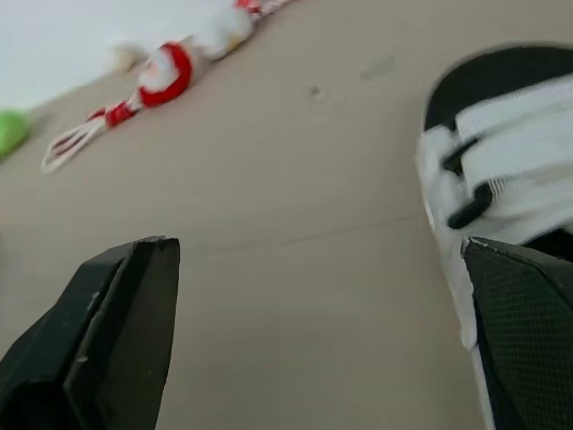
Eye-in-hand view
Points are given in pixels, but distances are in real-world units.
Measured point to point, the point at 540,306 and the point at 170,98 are 46 centimetres apart.
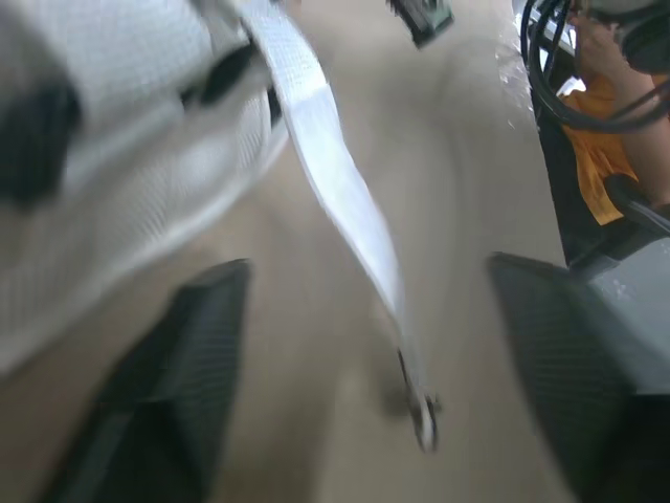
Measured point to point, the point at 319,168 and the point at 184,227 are 5 centimetres apart.
